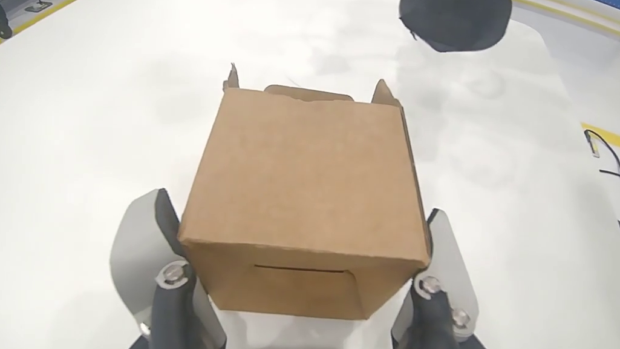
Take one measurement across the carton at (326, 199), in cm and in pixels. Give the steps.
Physical size ≈ 8.1 cm
Edges: (189, 194), (422, 203)
Apparent size = √((422 − 189)² + (203 − 194)²) = 233 px
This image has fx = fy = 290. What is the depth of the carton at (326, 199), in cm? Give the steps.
Depth = focal length × physical size / apparent size = 290 × 8.1 / 233 = 10.1 cm
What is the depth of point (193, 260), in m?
0.100
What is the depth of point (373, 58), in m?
0.318
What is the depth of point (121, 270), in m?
0.082
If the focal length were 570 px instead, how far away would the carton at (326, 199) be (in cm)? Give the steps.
Depth = focal length × physical size / apparent size = 570 × 8.1 / 233 = 19.8 cm
